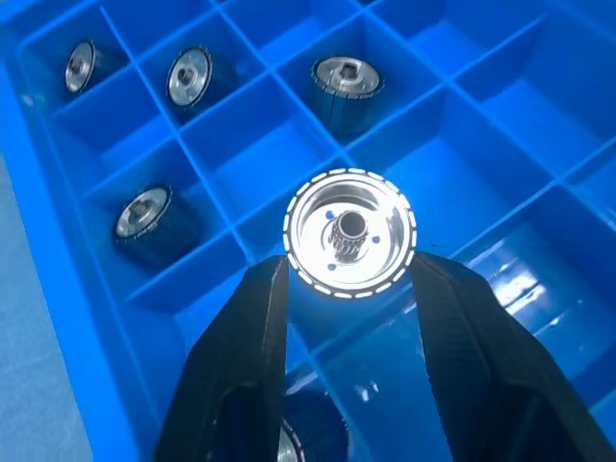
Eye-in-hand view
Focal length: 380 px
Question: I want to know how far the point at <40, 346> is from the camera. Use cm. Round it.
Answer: 18 centimetres.

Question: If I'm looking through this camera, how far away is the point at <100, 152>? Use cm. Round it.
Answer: 21 centimetres.

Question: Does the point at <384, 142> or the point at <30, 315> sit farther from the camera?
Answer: The point at <30, 315>.

